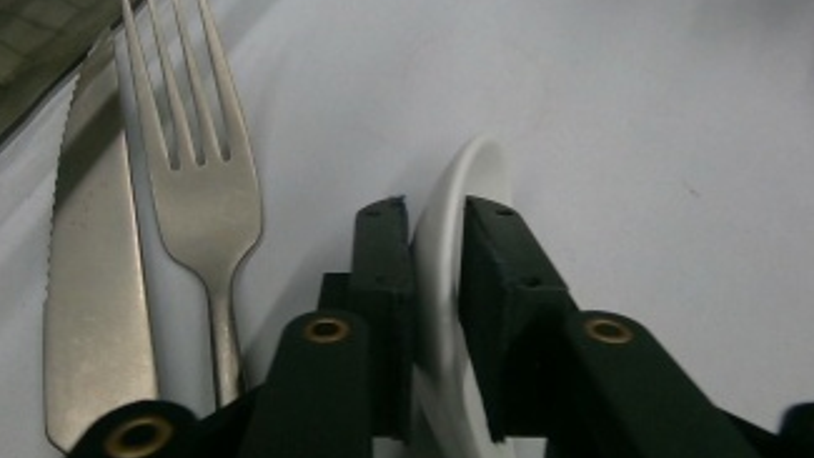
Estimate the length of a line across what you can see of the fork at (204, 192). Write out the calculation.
True span ≈ 2.3 cm
Edges: (153, 202), (257, 182)
Span in the image = √((257 − 153)² + (202 − 182)²) = 106 px
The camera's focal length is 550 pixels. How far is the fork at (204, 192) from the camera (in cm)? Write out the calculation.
Distance = focal length × true span / span in the image = 550 × 2.3 / 106 = 11.9 cm
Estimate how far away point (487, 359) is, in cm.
7.9
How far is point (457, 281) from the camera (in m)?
0.093
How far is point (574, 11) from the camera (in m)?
0.159
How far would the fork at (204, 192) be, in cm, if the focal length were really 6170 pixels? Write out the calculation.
Distance = focal length × true span / span in the image = 6170 × 2.3 / 106 = 133.9 cm
